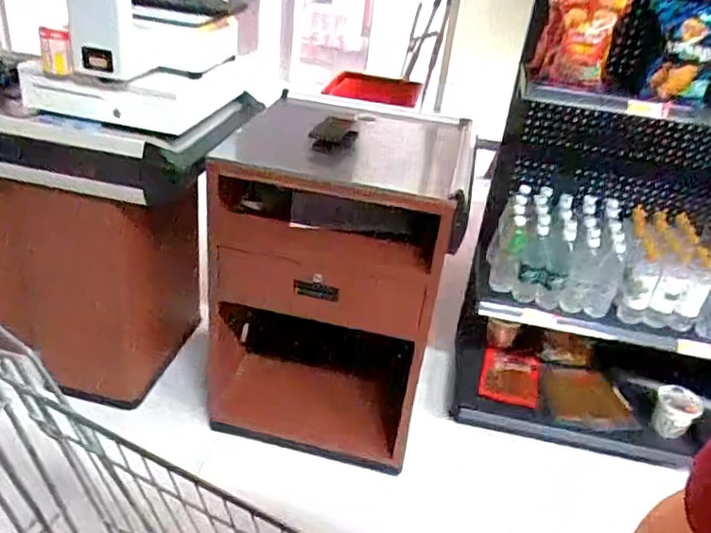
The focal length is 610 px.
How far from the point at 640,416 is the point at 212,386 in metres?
1.20

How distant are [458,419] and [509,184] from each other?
0.70 metres

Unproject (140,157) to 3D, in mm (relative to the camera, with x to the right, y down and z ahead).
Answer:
(-427, -217, 1193)

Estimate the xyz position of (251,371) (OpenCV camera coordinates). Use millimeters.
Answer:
(-292, 297, 1703)

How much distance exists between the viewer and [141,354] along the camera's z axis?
173.8 centimetres

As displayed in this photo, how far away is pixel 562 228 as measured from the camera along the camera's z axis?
1.58 m

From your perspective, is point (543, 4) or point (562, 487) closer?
point (543, 4)

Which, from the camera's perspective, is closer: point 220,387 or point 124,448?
point 124,448

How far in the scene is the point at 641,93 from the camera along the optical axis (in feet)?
4.42

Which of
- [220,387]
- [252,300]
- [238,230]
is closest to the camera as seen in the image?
[238,230]

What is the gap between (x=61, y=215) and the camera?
1.43 m

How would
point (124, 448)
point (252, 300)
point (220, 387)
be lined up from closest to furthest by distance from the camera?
point (124, 448) < point (252, 300) < point (220, 387)

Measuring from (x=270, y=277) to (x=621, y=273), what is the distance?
89.3cm

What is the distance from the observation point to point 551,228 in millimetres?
1582

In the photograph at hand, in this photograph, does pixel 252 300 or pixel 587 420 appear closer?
pixel 252 300

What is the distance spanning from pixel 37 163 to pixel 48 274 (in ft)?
1.47

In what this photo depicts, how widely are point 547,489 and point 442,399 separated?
384 millimetres

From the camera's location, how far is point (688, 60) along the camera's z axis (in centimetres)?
132.5

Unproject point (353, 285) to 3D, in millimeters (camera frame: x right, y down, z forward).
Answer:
(-7, 47, 1485)

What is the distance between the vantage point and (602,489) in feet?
5.78

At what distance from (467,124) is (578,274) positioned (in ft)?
1.64

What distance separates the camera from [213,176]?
1.23 m

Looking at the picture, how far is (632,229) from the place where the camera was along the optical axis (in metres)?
1.61
